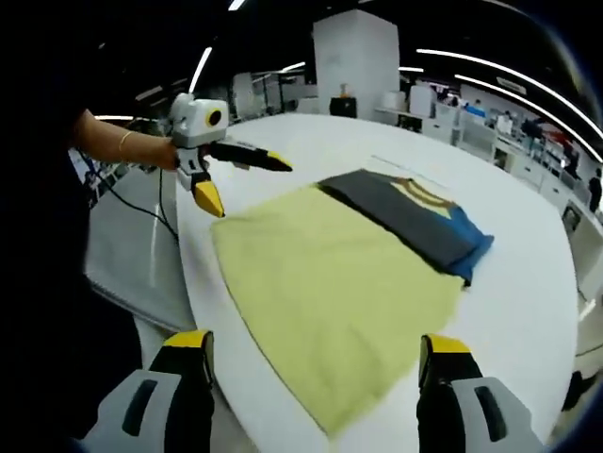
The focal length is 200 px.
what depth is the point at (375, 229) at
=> About 0.301 m.
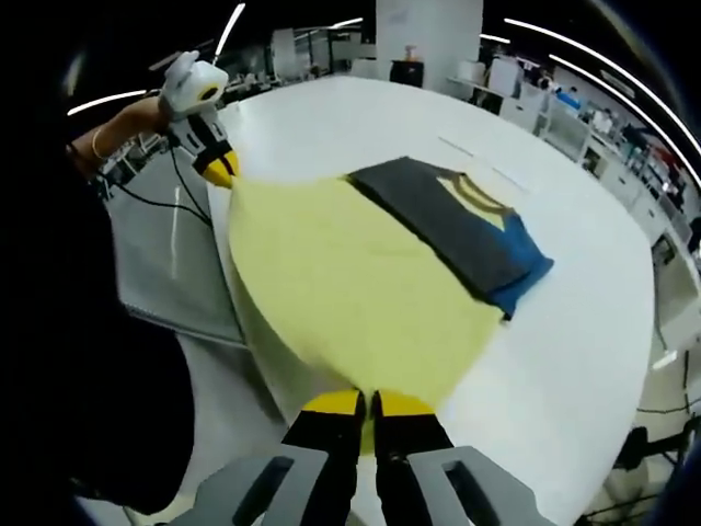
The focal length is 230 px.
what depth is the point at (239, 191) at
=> About 0.235 m.
